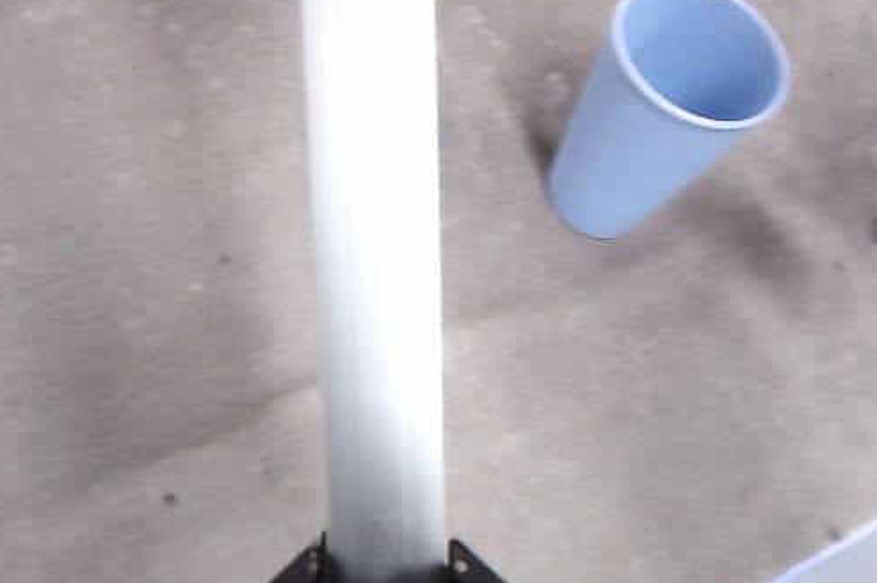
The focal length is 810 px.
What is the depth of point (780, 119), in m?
0.508
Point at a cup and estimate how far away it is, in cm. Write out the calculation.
Pixel: (691, 66)
Endpoints: (603, 46), (704, 168)
Size in the image = √((704 - 603)² + (168 - 46)²) = 158 px
True size ≈ 7.2 cm
Distance = focal length × true size / size in the image = 810 × 7.2 / 158 = 36.9 cm
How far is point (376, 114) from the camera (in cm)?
10.4
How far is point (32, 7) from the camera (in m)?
0.428
